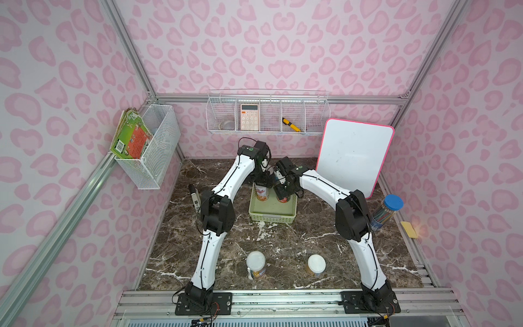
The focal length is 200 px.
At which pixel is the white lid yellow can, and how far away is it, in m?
(256, 260), 0.717 m
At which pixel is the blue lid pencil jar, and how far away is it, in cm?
(393, 203), 79.6 cm
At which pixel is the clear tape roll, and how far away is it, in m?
(230, 125), 0.992 m
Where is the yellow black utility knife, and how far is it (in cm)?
(285, 122), 100.7 cm
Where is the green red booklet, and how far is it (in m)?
(132, 135), 0.744 m
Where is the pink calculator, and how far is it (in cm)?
(249, 112), 96.5 cm
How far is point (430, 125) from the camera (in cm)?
87.4
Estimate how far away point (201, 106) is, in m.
1.012
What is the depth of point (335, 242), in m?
0.896
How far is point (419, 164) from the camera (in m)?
0.942
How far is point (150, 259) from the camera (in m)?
0.865
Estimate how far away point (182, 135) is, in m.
1.156
